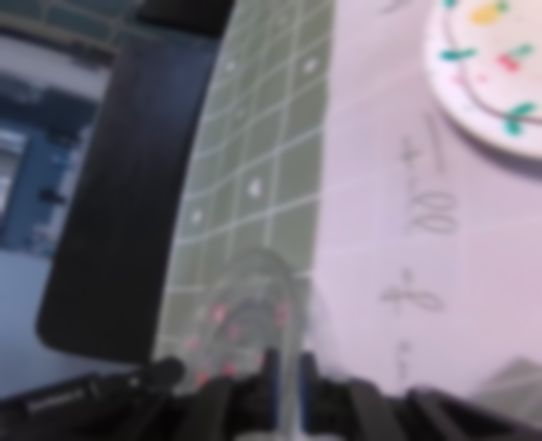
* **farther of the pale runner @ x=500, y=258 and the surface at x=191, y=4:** surface at x=191, y=4
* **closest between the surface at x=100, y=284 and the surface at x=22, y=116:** surface at x=100, y=284
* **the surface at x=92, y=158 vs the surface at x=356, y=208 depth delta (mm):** 249
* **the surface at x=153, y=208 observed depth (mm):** 434
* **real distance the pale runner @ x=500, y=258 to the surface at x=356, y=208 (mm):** 86
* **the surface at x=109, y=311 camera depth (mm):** 378
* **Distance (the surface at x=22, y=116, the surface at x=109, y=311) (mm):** 2080
